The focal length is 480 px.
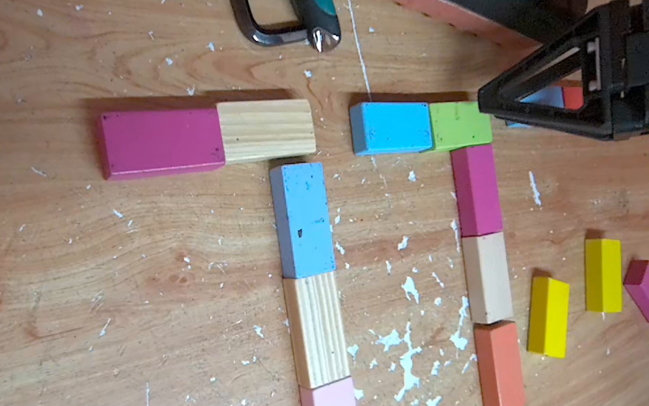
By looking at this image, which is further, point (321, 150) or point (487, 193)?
point (487, 193)

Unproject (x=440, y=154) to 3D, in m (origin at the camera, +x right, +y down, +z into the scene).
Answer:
(0.079, -0.030, 0.368)

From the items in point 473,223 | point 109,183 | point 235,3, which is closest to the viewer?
point 109,183

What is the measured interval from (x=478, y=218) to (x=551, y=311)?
4.15 inches

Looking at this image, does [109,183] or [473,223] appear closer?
[109,183]

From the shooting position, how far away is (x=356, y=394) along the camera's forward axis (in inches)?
11.84

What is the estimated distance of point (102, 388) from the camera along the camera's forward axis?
21.2 cm

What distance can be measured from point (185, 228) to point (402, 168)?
162mm

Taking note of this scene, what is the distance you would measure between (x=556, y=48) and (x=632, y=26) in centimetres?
3.8

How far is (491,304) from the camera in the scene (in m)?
0.367

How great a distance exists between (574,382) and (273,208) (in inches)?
12.66

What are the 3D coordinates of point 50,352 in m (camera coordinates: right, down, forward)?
(-0.127, 0.065, 0.201)

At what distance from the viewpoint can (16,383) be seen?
0.190 metres

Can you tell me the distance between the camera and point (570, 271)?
45.0 centimetres

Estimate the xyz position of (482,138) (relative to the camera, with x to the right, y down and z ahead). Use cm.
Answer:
(11.0, -4.1, 37.8)

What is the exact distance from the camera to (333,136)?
1.026 ft

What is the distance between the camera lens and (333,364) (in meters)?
0.278

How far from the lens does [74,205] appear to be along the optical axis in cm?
21.6

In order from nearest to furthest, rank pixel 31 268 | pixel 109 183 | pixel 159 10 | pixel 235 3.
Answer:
pixel 31 268 → pixel 109 183 → pixel 159 10 → pixel 235 3

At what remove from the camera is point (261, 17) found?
0.957ft

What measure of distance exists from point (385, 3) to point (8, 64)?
240 mm

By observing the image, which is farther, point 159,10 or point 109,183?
point 159,10

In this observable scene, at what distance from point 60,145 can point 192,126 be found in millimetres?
64
